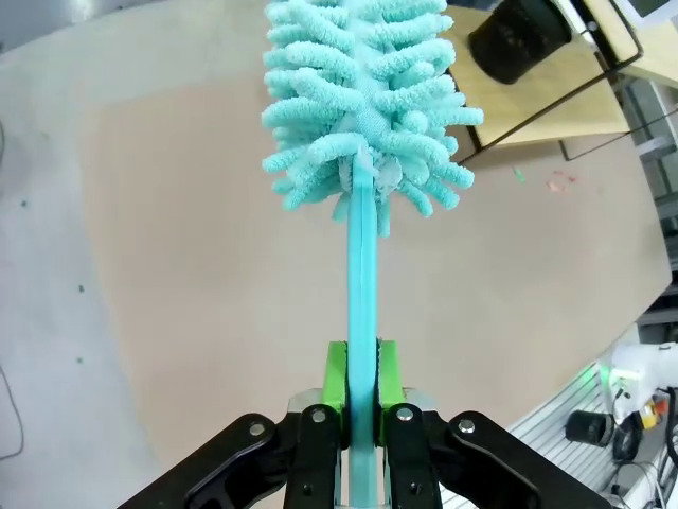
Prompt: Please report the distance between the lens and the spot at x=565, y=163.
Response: ~0.655 metres

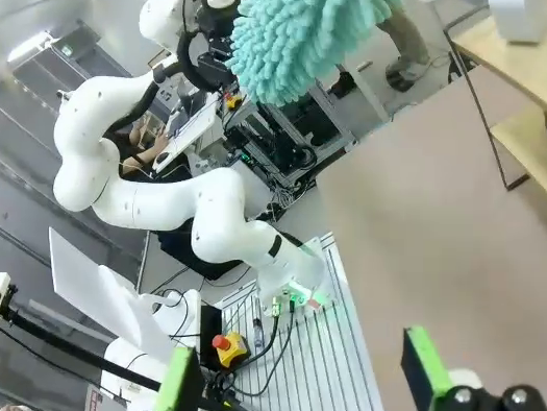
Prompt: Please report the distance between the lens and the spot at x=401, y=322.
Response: ~0.624 metres

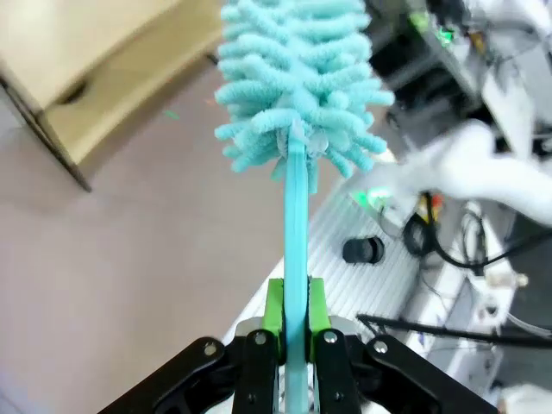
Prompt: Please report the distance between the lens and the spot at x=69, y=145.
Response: ~0.371 metres

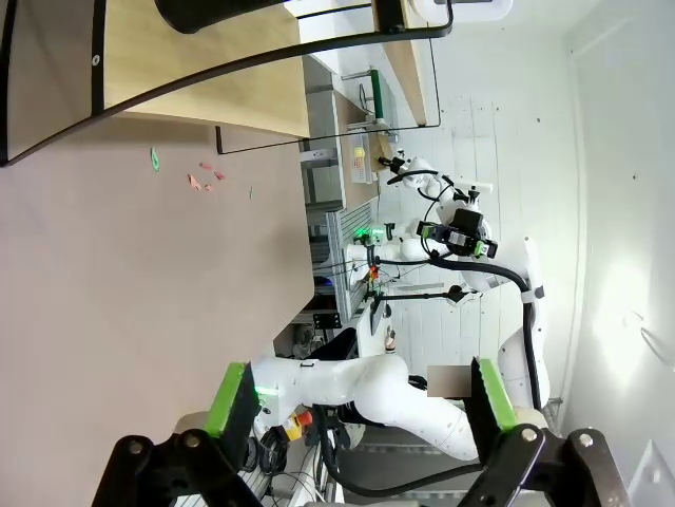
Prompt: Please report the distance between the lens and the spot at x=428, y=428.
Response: ~0.784 metres

